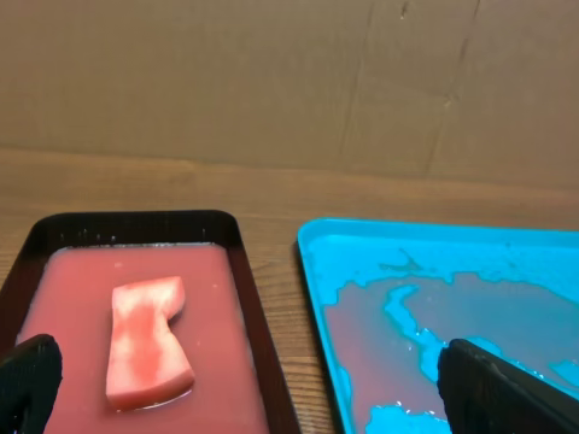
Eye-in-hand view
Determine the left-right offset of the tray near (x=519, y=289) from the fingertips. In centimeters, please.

right 27.0

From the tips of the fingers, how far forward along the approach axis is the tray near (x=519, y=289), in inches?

9.8

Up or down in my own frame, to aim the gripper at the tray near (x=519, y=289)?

down

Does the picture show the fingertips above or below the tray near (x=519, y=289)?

below

